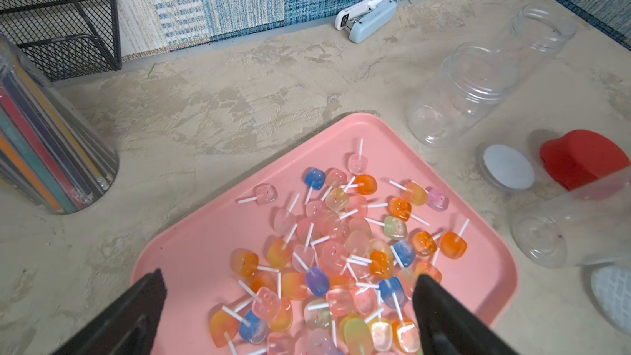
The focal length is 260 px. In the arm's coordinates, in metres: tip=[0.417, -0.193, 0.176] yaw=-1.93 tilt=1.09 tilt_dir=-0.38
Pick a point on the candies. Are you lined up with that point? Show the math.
Candies: at (331, 257)
Going straight down, the gripper lands at: (282, 315)
Offset right in the image: about 0.045 m
Offset up in the image: about 0.043 m
Image right, in the arm's axes = (cos(yaw), sin(yaw)) = (cos(-1.93), sin(-1.93)) = (-0.352, -0.936)
Image up, in the arm's axes = (-sin(yaw), cos(yaw)) = (0.936, -0.352)
Move = offset right * image right + offset up * image up = 0.045 * (-0.352, -0.936) + 0.043 * (0.936, -0.352) = (0.024, -0.057) m
Target = tip + move = (0.417, -0.193) + (0.024, -0.057) = (0.441, -0.250) m
Distance to move = sqrt(0.024^2 + (-0.057)^2) = 0.062 m
Lined up (within 0.02 m)? 0.062 >= 0.02, so no
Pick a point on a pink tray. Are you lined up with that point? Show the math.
Pink tray: at (191, 237)
Going straight down, the gripper lands at: (282, 315)
Offset right in the image: about -0.087 m
Offset up in the image: about 0.059 m
Image right, in the arm's axes = (cos(yaw), sin(yaw)) = (cos(-1.93), sin(-1.93)) = (-0.352, -0.936)
Image up, in the arm's axes = (-sin(yaw), cos(yaw)) = (0.936, -0.352)
Move = offset right * image right + offset up * image up = -0.087 * (-0.352, -0.936) + 0.059 * (0.936, -0.352) = (0.086, 0.061) m
Target = tip + move = (0.417, -0.193) + (0.086, 0.061) = (0.503, -0.132) m
Distance to move = sqrt(0.086^2 + 0.061^2) = 0.105 m
Lined up (within 0.02 m)? 0.105 >= 0.02, so no
